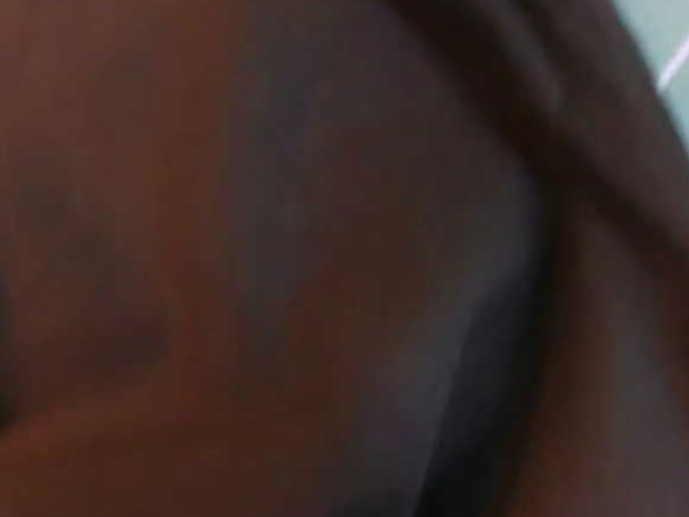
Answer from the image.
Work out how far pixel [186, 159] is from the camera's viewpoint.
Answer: 24.6 cm.
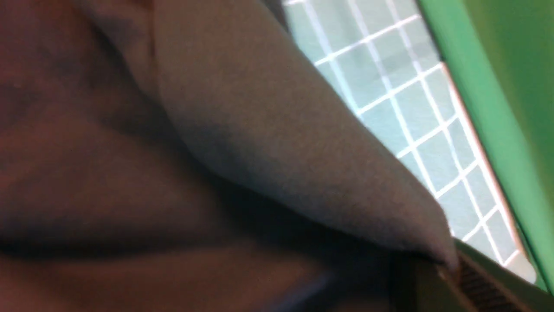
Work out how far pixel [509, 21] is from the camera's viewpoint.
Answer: 32.5 cm.
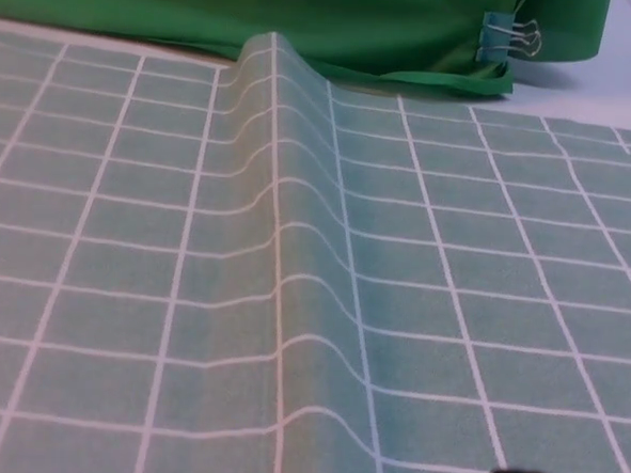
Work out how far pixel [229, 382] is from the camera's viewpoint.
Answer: 36.9 cm.
